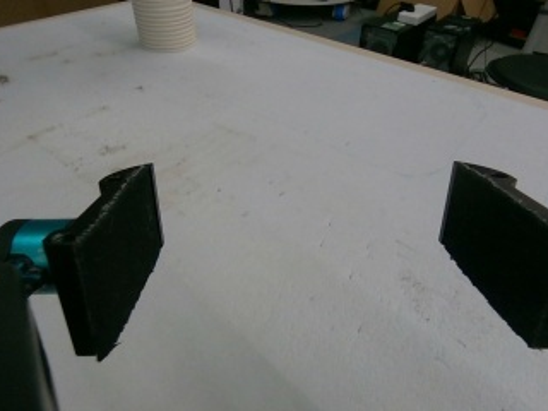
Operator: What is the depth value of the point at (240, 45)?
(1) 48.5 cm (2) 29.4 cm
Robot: 1
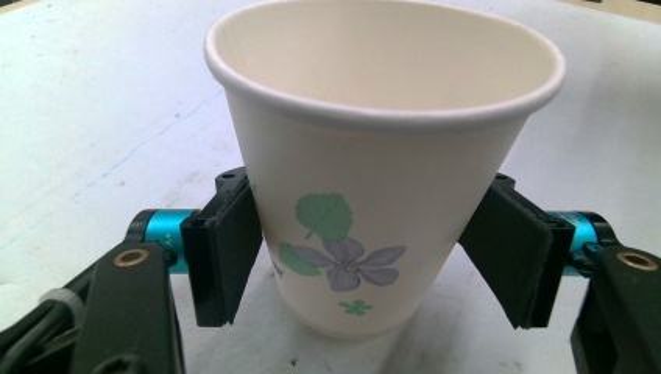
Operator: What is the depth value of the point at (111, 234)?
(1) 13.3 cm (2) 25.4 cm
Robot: 1
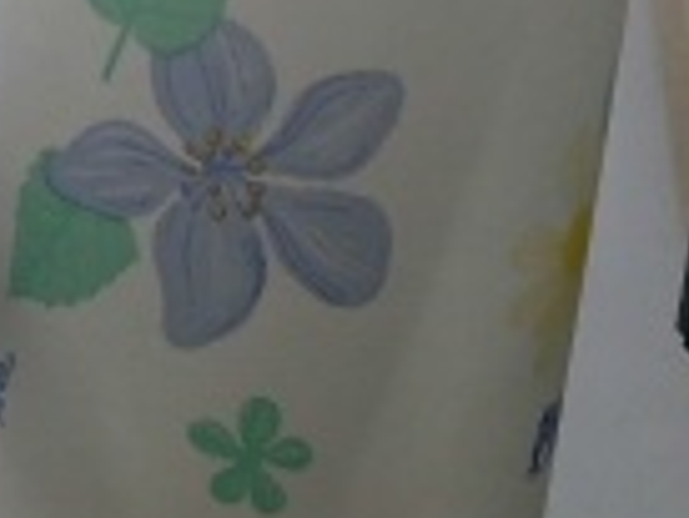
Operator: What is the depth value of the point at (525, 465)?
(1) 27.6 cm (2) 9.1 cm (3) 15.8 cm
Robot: 2
